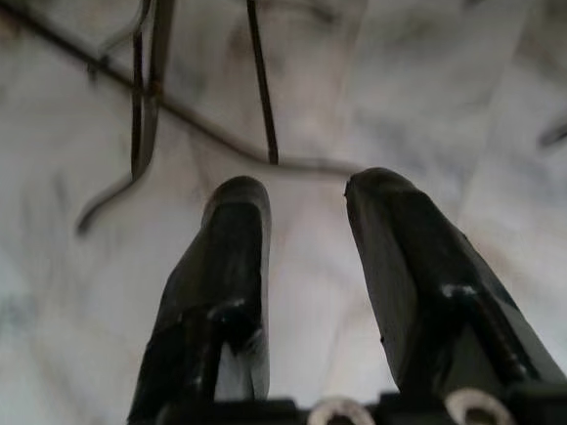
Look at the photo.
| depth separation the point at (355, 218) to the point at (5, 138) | 31.6 inches |
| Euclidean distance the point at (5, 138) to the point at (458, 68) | 40.6 inches |
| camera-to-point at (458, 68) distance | 32.2 inches |
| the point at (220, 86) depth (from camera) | 33.5 inches |
